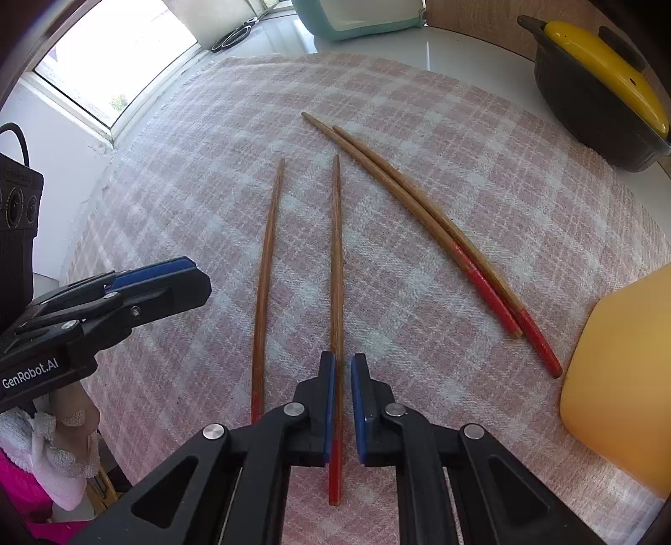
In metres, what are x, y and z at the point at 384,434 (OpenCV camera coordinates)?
(0.015, 0.045, 0.071)

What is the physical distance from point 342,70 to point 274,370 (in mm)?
269

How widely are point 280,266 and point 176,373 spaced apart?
117mm

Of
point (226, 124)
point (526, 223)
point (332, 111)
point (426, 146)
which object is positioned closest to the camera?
point (526, 223)

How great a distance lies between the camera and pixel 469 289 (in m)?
0.13

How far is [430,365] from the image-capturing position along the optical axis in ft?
0.41

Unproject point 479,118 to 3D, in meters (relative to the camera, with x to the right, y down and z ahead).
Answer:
(0.109, -0.132, 0.142)

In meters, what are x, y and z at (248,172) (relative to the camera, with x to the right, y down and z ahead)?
(-0.069, -0.094, 0.179)

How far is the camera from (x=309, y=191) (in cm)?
16.1

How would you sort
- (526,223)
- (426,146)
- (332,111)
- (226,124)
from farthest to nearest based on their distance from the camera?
(226,124) → (332,111) → (426,146) → (526,223)

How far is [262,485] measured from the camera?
0.155 feet

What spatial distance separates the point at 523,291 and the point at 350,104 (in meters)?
0.19

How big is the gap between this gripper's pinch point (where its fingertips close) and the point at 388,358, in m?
0.03

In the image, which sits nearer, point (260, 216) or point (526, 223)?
point (526, 223)

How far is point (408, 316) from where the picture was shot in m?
0.13

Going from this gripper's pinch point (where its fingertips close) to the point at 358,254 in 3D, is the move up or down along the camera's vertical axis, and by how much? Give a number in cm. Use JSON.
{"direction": "up", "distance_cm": 5.7}

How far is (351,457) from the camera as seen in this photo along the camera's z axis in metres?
0.12

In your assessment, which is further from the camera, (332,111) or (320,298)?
(332,111)

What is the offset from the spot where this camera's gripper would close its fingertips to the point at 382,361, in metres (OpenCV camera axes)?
(0.023, 0.000, 0.001)

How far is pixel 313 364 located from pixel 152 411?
0.16 m

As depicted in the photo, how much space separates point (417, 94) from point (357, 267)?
0.16m

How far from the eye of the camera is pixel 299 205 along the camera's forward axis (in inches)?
6.33

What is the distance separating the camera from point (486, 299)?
119 mm

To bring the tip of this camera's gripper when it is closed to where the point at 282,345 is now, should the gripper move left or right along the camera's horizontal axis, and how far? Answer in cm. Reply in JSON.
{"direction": "left", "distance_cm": 3.3}

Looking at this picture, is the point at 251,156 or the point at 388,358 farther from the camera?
the point at 251,156

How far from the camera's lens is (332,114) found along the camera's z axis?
0.17 metres

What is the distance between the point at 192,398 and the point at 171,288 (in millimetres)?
102
